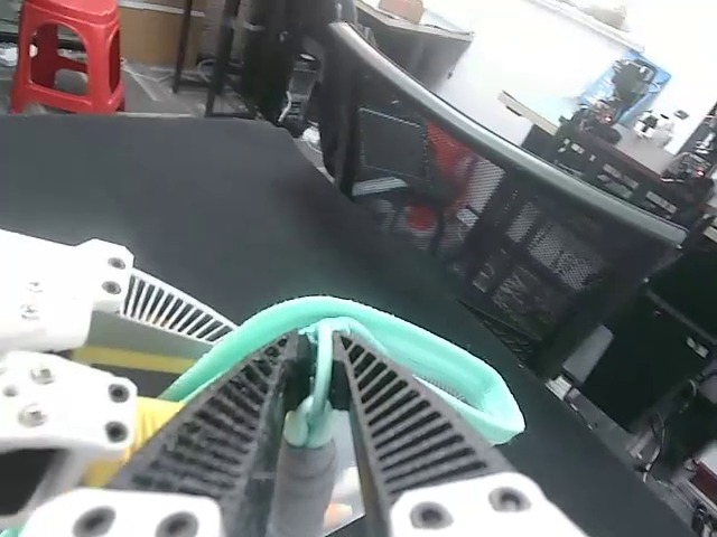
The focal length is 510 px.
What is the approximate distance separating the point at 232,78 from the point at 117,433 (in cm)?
237.3

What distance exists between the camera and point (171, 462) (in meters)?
0.084

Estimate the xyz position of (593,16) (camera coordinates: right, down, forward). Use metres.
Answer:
(0.901, -0.918, 1.905)

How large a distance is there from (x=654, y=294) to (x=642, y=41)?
91.6 centimetres

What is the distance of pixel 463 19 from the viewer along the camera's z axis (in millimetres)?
2219

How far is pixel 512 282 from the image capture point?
0.732m

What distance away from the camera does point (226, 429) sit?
9.2 centimetres

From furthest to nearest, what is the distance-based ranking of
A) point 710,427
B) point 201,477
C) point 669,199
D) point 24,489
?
point 710,427
point 669,199
point 24,489
point 201,477

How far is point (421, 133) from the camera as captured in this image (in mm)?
704

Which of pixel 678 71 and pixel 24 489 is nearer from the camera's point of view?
pixel 24 489

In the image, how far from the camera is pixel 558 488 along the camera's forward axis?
43.2cm

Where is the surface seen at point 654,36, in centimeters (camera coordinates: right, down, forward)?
(105.9, -78.9, 177.8)

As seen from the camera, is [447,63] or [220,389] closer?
[220,389]

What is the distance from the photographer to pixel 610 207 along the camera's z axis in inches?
22.04

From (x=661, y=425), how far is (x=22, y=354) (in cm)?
214.8

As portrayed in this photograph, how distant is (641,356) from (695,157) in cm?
70.9

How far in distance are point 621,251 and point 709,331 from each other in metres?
1.245

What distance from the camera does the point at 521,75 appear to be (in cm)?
213.1

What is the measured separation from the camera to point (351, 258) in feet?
1.909

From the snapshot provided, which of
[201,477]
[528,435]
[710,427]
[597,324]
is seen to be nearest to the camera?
[201,477]

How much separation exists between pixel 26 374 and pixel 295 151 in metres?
0.647

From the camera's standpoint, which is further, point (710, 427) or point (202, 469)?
point (710, 427)

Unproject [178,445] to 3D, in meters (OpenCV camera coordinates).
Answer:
(-0.030, 0.031, 0.087)
